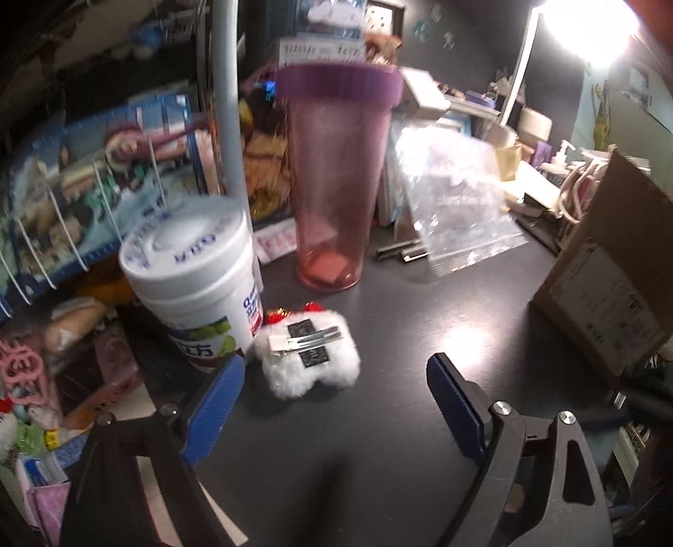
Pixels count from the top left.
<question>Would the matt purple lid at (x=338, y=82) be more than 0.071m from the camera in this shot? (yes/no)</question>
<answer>Yes.</answer>
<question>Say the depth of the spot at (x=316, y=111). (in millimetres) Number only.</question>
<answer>112</answer>
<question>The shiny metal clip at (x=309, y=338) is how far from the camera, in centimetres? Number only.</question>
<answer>15.1</answer>
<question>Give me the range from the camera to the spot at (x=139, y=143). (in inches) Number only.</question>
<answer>4.7</answer>
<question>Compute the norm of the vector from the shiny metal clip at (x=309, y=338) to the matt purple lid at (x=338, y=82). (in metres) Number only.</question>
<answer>0.142</answer>
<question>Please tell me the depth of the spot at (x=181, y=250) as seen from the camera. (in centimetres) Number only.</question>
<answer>9.8</answer>
